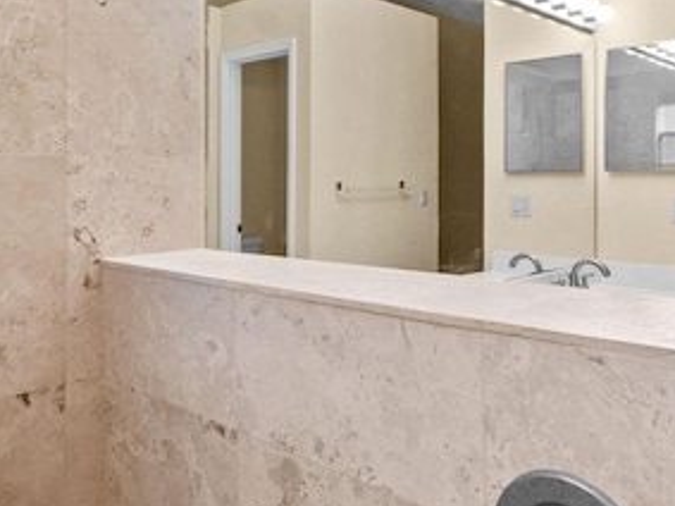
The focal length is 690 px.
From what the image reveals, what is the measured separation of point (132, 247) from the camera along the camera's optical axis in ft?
4.15

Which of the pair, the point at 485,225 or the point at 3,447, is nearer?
the point at 3,447

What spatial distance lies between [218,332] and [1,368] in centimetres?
39

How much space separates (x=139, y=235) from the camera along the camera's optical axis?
1.27m

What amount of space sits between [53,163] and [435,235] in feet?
3.32

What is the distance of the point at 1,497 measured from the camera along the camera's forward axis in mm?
1136

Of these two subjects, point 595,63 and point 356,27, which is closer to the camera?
point 356,27

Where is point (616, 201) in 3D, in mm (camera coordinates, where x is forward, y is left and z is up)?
(2114, -843, 164)

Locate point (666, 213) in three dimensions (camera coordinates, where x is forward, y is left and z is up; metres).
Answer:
(2.13, -1.00, 0.13)

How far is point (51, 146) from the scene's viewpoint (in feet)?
3.71

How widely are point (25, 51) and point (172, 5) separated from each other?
0.99ft

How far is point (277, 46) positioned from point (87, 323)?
72 centimetres

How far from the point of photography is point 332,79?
62.7 inches

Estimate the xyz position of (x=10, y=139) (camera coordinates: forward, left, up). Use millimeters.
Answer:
(1082, 523, 184)

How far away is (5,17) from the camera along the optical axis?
1058 millimetres

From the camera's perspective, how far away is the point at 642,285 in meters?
2.13

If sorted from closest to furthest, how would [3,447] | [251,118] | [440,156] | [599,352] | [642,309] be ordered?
1. [599,352]
2. [642,309]
3. [3,447]
4. [251,118]
5. [440,156]

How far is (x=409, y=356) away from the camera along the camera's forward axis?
0.77 m

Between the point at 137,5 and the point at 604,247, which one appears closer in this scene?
the point at 137,5

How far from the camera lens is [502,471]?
28.1 inches

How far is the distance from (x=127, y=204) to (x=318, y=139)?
1.71 feet

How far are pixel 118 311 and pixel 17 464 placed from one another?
11.1 inches

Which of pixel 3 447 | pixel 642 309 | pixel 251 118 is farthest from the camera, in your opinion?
pixel 251 118
